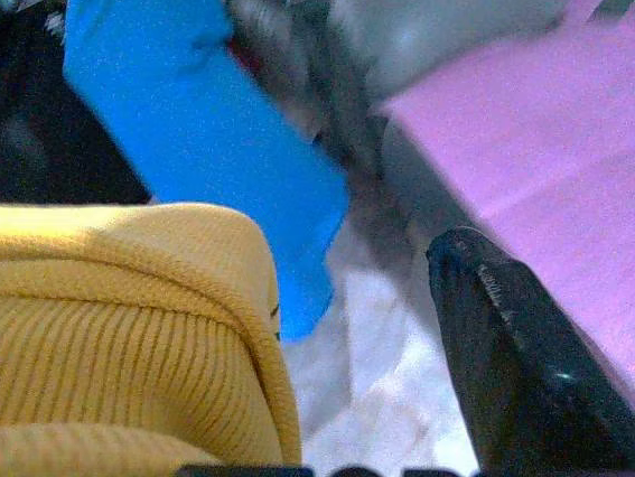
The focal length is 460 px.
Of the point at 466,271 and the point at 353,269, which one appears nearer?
the point at 466,271

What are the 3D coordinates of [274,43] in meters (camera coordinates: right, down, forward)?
(-0.099, -0.455, 1.034)

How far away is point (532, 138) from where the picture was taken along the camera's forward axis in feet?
1.782

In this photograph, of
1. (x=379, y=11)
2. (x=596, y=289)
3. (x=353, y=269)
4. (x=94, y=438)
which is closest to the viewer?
(x=94, y=438)

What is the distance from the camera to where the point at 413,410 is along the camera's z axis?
30.92 inches

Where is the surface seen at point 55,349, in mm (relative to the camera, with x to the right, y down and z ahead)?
(-39, 17, 66)

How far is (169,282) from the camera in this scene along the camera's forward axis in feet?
0.246

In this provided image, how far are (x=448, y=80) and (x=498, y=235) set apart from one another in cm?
27.3

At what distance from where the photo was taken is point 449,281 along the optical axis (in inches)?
3.51

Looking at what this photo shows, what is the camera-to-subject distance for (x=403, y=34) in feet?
2.113

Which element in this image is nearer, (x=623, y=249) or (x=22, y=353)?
(x=22, y=353)

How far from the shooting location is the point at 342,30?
692mm

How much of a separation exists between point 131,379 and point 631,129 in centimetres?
62.5

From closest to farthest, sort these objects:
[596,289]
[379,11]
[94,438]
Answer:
1. [94,438]
2. [596,289]
3. [379,11]

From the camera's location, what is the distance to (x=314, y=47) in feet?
2.967

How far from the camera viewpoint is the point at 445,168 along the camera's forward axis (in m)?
0.539

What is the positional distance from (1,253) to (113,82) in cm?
62.2

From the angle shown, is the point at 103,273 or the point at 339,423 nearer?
the point at 103,273

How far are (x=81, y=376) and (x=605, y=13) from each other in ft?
2.729

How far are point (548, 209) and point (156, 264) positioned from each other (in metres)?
0.493

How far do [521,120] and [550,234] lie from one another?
17.5 centimetres

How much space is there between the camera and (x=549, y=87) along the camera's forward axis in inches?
23.26

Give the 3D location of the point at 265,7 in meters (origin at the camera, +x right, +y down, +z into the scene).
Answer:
(-0.125, -0.561, 1.077)
